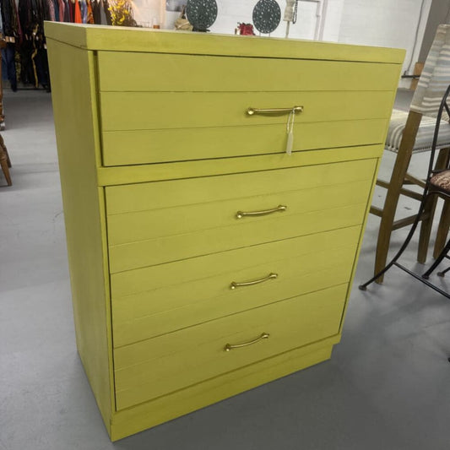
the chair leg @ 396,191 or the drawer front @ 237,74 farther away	chair leg
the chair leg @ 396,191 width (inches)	2
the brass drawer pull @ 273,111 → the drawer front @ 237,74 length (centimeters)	14
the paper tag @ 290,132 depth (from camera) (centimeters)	169
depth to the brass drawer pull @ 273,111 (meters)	1.63
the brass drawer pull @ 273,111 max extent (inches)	5
